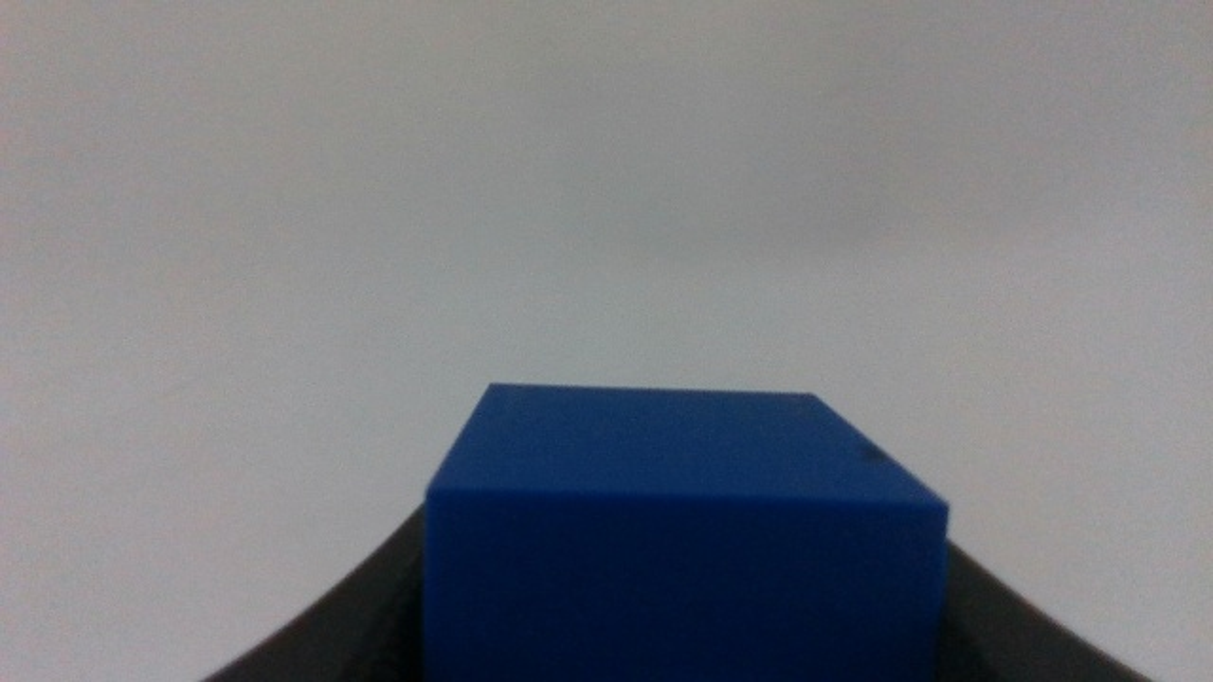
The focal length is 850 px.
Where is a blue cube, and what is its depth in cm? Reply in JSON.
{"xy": [685, 537], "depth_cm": 8.8}
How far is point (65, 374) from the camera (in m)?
0.211
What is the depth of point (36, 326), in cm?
21.0
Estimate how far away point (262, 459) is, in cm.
21.3
